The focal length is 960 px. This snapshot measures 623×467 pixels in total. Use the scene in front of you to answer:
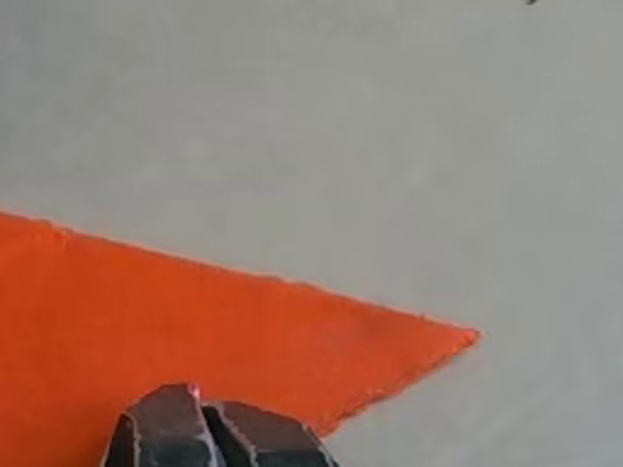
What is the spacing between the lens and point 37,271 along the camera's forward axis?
11.2 centimetres

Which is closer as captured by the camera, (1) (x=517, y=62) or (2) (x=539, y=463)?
(2) (x=539, y=463)

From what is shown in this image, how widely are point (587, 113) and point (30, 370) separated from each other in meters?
0.093

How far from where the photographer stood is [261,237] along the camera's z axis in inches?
4.89

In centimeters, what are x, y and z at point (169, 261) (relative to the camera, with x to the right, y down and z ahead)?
(-1.8, 0.4, 11.8)

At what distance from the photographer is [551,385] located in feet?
0.388

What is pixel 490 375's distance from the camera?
0.384 ft

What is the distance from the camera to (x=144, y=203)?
124 mm

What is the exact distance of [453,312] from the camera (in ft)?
0.402

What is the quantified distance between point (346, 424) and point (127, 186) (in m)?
0.043

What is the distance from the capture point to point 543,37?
0.162 metres

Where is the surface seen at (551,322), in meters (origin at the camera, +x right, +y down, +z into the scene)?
(0.029, 0.011, 0.125)

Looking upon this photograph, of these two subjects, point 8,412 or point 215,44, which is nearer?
point 8,412

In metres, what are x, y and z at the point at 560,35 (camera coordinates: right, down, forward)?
(0.039, -0.031, 0.164)

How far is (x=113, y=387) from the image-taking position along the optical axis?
103 millimetres

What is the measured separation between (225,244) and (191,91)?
0.029 meters

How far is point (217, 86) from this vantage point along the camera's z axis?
141 millimetres

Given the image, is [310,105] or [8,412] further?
[310,105]

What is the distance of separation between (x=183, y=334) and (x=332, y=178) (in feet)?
0.113

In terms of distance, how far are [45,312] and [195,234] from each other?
23 mm

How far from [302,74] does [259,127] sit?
0.047 feet
